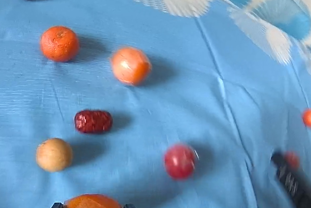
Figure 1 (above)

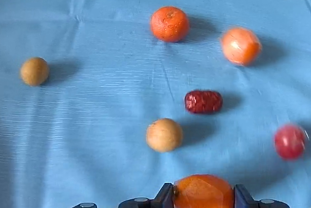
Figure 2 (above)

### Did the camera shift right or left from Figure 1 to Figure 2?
Left

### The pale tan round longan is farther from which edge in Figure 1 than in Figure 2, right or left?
Right

